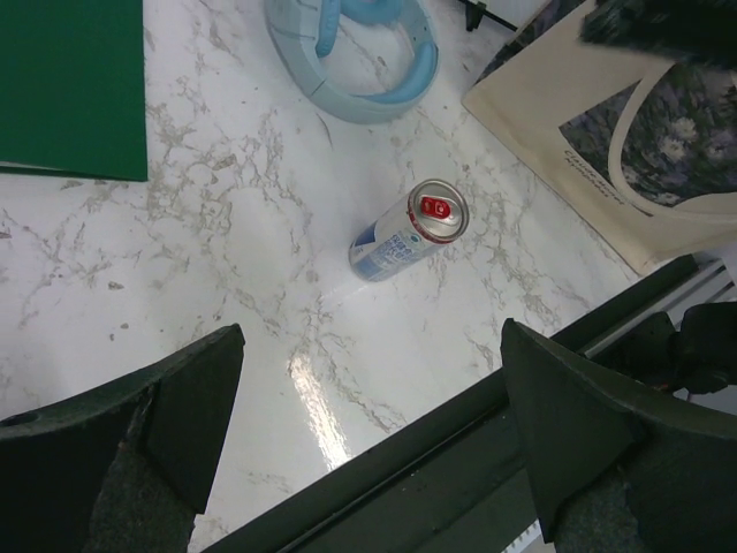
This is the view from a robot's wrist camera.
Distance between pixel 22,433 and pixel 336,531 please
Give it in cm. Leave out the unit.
37.2
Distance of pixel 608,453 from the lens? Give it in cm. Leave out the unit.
7.9
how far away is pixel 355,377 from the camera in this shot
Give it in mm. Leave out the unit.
425
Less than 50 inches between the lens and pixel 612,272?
yes
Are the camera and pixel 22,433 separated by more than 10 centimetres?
no
